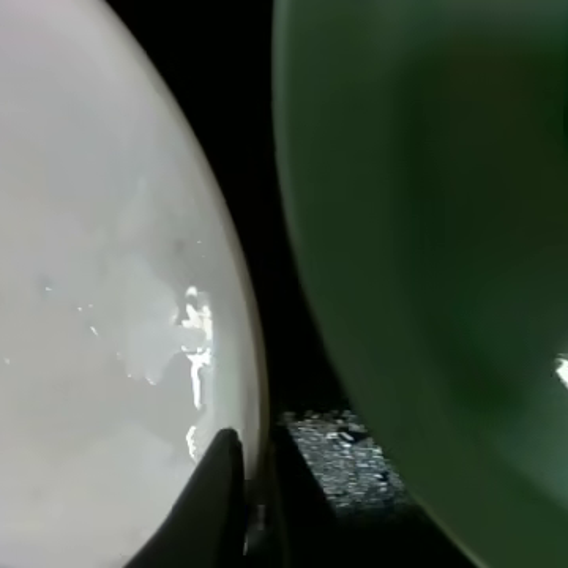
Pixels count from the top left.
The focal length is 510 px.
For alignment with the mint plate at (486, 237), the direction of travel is right.
